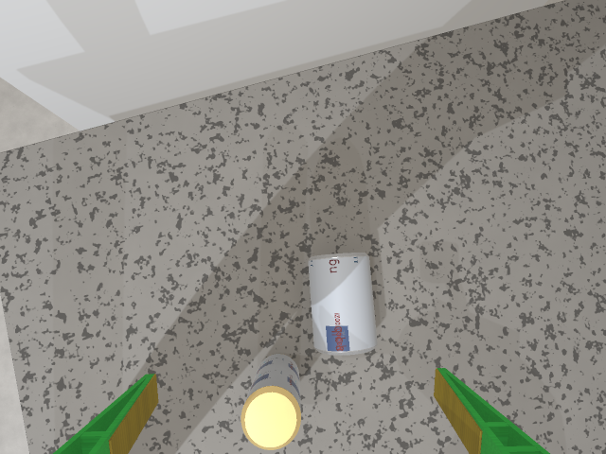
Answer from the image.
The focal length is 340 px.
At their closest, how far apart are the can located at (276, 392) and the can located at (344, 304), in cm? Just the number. 3.3
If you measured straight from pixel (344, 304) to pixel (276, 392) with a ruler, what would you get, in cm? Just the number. 11.6
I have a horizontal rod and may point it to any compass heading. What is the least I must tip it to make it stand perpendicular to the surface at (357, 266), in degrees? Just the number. 63
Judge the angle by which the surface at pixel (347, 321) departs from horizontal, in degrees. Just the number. 1
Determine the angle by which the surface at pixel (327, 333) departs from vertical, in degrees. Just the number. 51
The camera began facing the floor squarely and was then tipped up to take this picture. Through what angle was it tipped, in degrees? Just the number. 8
